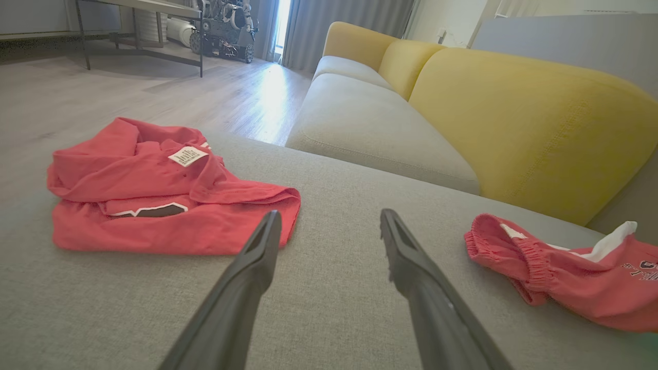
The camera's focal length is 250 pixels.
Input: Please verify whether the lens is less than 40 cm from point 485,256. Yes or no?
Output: Yes
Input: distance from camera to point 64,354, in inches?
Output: ~6 in
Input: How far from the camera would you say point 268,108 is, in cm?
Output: ~180 cm
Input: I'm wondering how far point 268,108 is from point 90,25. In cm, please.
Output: ~148 cm
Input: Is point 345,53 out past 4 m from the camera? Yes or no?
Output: No
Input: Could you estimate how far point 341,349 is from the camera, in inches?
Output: ~8 in
